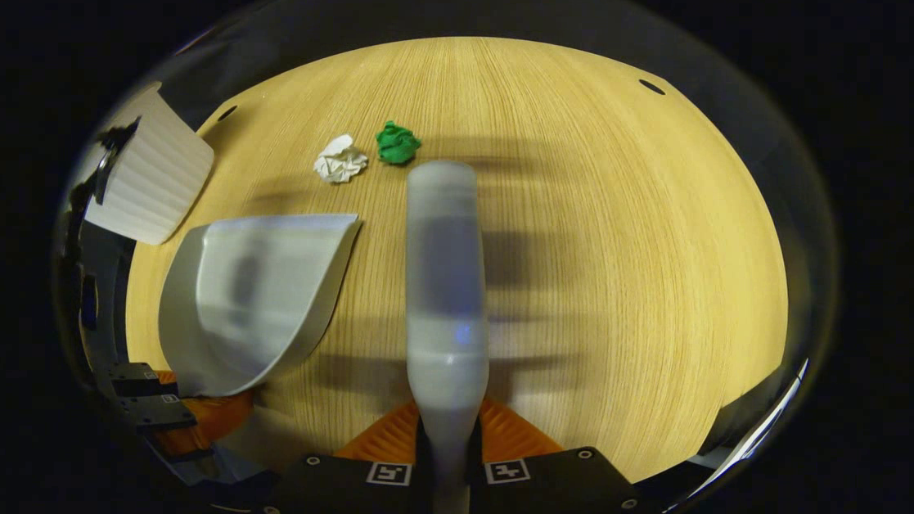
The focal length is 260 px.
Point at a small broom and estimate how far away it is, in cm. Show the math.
Position in the image: (443, 304)
Edges: (406, 364), (488, 363)
Size in the image = sqrt((488 - 406)^2 + (364 - 363)^2) = 82 px
Physical size ≈ 3.4 cm
Distance = focal length * physical size / size in the image = 260 * 3.4 / 82 = 10.8 cm
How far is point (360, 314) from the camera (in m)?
0.17
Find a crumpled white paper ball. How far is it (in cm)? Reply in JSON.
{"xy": [339, 159], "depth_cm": 17.4}
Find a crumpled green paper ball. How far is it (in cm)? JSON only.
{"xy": [396, 142], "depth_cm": 17.0}
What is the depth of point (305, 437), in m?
0.15
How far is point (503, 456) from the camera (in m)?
0.07
